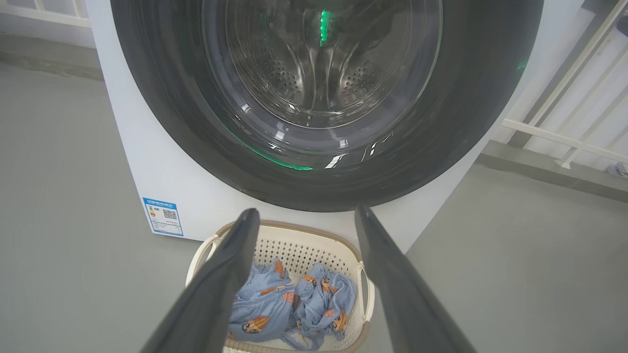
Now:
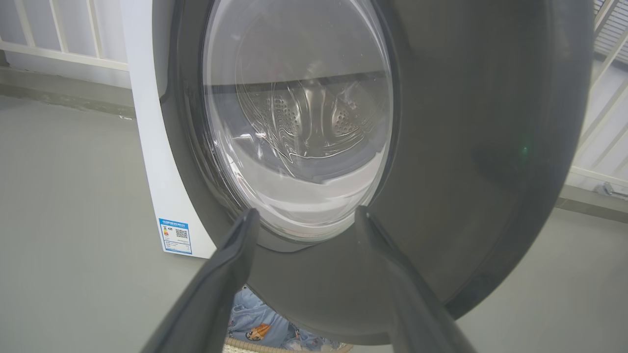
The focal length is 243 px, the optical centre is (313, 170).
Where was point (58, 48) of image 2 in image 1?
[32, 5]
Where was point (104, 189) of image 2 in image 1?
[87, 164]
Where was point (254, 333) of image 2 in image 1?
[251, 326]
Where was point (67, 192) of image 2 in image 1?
[47, 166]
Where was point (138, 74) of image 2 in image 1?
[100, 23]
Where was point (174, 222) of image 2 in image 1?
[160, 202]
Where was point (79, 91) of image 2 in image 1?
[60, 55]
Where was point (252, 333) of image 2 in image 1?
[250, 326]
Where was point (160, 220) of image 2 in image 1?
[144, 200]
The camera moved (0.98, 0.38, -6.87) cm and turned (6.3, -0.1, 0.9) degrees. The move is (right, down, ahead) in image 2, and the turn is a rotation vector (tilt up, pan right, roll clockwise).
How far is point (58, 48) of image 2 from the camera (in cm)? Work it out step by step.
Match in image 1: (32, 5)
Lens distortion: too large to triangulate
Depth ≈ 99.5 cm
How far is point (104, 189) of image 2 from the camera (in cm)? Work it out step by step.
Match in image 1: (87, 164)
Lens distortion: too large to triangulate
Depth ≈ 73.2 cm
